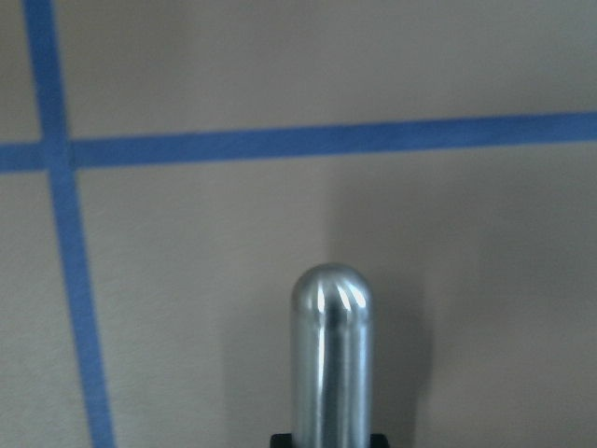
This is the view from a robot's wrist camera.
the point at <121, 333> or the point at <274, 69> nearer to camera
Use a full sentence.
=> Of the point at <121, 333> and the point at <274, 69>, nearest the camera position is the point at <274, 69>.
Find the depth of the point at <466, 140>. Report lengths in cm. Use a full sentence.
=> The distance from the camera to the point at <466, 140> is 14.8 centimetres.
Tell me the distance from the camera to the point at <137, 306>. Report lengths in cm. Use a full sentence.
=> The point at <137, 306> appears at a camera distance of 16.2 centimetres.
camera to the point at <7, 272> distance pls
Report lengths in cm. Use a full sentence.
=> The range from the camera to the point at <7, 272> is 15.9 centimetres.
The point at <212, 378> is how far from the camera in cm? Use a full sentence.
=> Measured from the camera, the point at <212, 378> is 16.8 centimetres away.
